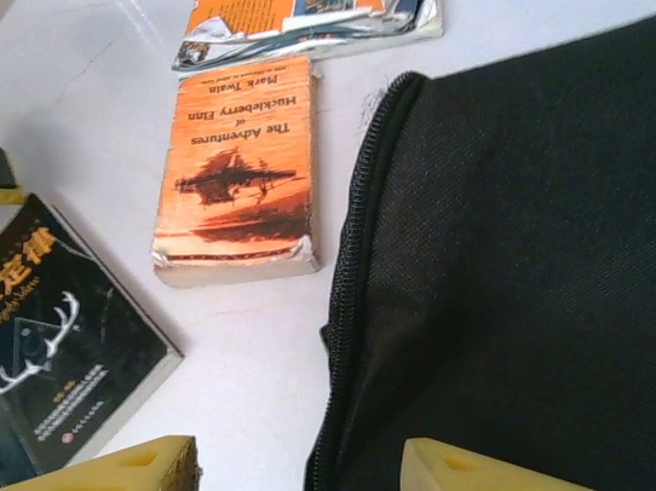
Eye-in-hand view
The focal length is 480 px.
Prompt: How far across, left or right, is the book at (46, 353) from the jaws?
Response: 17.4 cm to the left

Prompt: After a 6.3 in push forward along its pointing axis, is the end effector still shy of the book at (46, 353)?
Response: Yes

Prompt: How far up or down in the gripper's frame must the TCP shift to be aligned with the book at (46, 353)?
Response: 11.4 cm down

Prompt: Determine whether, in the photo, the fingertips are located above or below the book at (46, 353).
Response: Below

